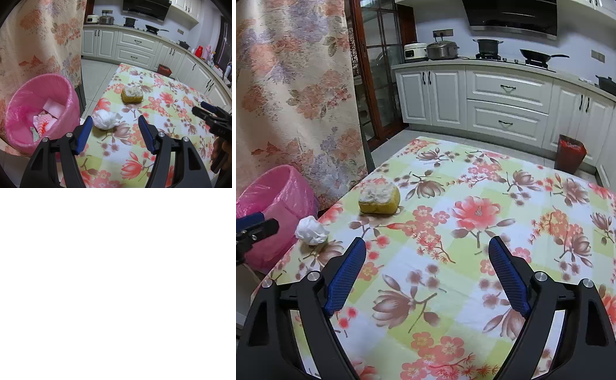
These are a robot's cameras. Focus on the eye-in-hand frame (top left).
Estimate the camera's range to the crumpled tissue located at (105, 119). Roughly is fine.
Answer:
19 centimeters
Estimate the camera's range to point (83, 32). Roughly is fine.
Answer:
135 centimeters
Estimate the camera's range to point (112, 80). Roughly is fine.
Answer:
36 centimeters
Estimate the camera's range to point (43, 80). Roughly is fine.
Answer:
23 centimeters
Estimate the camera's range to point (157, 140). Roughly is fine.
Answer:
7 centimeters
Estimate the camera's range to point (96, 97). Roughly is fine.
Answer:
110 centimeters
